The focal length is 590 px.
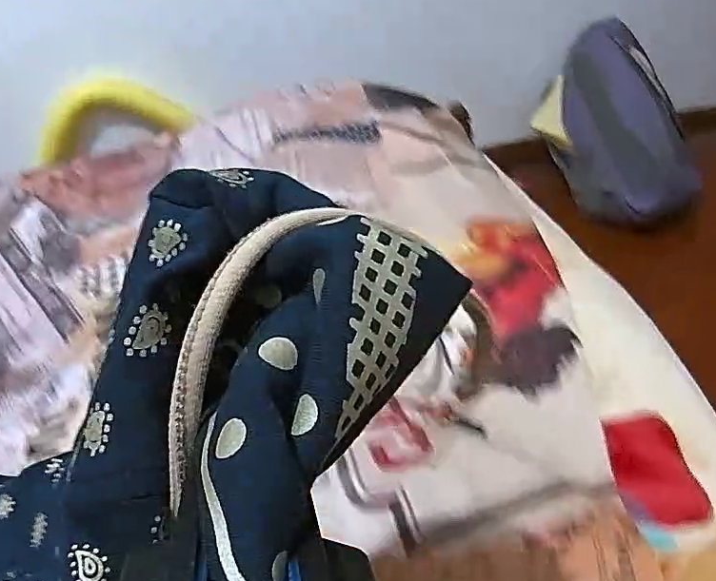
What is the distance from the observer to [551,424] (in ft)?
1.224

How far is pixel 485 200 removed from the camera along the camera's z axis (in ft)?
1.723

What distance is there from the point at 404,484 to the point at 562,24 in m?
1.332

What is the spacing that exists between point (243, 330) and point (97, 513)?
1.83 inches

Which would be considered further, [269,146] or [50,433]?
[269,146]

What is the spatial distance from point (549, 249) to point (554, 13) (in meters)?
1.059

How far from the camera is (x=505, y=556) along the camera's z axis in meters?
0.276

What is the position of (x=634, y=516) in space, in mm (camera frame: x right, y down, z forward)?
(173, 127, 308)

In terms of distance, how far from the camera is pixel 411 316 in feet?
0.392

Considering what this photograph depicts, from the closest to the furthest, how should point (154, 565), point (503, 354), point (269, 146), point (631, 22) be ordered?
point (154, 565)
point (503, 354)
point (269, 146)
point (631, 22)

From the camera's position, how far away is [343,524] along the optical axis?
303mm

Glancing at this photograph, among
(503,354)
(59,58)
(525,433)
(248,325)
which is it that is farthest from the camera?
(59,58)

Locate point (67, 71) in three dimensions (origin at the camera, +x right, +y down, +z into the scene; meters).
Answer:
(-0.639, -0.527, 1.169)

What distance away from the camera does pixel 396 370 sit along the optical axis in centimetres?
11.7

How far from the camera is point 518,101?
4.597 feet

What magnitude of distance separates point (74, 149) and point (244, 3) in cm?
53.2

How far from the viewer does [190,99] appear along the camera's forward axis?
127.5 cm

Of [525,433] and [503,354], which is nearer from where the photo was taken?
[525,433]

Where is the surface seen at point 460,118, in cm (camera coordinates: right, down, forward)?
(13.7, -22.1, 72.9)

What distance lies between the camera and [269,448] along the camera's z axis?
9.6 cm

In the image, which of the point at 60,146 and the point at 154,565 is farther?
the point at 60,146

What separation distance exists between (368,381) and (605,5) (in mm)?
1509

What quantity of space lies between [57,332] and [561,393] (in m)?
0.448
